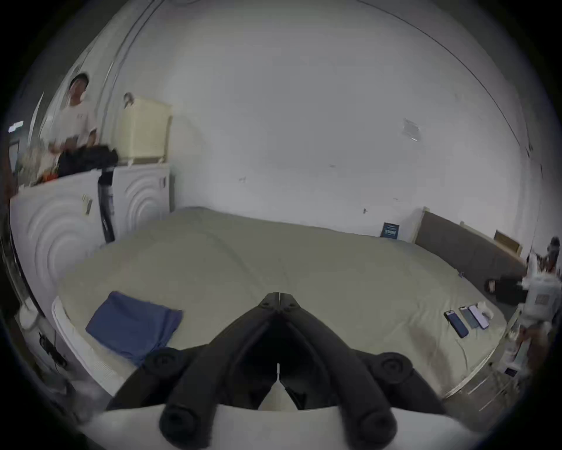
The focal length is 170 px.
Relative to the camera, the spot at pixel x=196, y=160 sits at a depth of 1152 millimeters.
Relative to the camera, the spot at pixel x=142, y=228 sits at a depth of 705 millimeters.
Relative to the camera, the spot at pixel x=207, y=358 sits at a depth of 49 millimeters.
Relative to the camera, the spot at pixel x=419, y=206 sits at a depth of 1163 millimeters.
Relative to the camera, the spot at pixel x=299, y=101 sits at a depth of 978 millimeters.
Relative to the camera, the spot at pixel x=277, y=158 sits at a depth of 1128 millimeters.
